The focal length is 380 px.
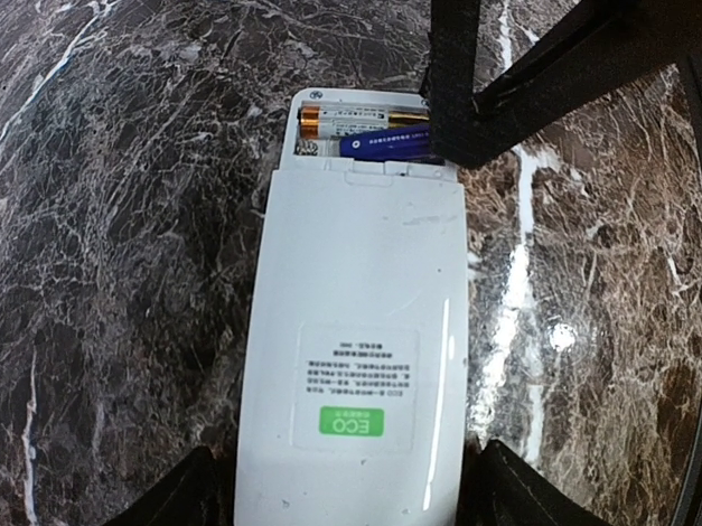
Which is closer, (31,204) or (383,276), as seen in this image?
(383,276)

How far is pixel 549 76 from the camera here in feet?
0.233

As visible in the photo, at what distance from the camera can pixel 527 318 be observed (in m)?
0.110

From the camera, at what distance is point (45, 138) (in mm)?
129

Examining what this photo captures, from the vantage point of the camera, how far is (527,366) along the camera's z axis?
105mm

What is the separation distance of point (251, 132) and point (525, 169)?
0.098 m

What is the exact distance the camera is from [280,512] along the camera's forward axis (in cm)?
7.7

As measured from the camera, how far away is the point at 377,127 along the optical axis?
0.369 ft

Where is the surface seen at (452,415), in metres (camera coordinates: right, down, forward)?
(0.024, 0.036, 0.084)

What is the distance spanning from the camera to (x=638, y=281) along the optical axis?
0.373 feet

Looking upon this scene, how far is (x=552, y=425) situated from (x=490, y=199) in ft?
0.248

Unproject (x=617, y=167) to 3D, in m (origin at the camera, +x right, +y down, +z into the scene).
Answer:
(0.109, -0.039, 0.127)

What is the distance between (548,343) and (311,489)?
0.265ft

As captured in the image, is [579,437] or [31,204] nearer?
[579,437]

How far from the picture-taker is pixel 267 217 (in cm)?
9.9

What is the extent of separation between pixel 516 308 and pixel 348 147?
0.070 m

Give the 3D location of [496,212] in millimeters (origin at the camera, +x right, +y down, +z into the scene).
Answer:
(48, -17, 120)

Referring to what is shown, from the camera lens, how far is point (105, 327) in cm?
10.6

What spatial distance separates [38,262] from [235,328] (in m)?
0.087

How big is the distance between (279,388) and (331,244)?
0.124ft

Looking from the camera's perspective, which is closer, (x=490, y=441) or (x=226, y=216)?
(x=490, y=441)
